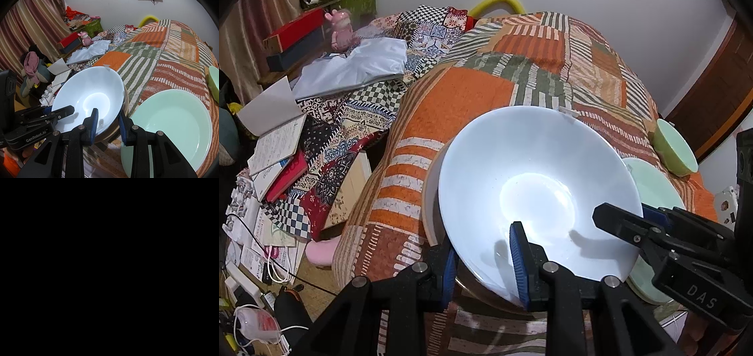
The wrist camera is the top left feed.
less depth (the large white bowl at pixel (88, 95) vs the pink toy at pixel (85, 38)): The large white bowl.
Distance (the mint green plate at pixel (174, 123), the point at (158, 104)): 5.0 centimetres.
farther from viewpoint the point at (141, 62) vs the mint green plate at pixel (174, 123): The point at (141, 62).
depth to the point at (87, 32): 119.1 centimetres.
camera depth of the point at (158, 104): 13.5 centimetres.
est. distance the point at (53, 89) to the large white bowl at pixel (88, 95): 57.7 centimetres.
